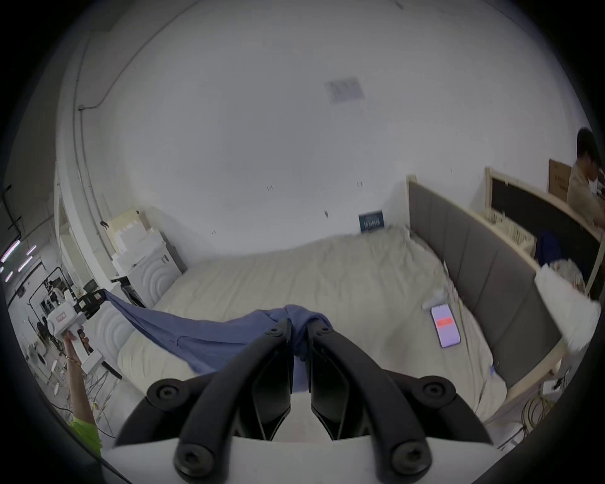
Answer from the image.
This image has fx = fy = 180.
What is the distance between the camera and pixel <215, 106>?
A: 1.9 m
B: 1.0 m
B: 1.0 m
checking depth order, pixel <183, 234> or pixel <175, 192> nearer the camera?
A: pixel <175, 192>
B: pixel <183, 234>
A: pixel <175, 192>
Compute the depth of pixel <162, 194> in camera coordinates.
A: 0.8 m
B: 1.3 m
B: 1.3 m
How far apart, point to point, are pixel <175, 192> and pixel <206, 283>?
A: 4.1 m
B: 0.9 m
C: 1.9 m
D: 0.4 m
B: 0.9 m
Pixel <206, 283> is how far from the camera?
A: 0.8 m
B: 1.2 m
B: 1.2 m
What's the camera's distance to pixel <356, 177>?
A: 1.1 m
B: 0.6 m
A: 1.1 m
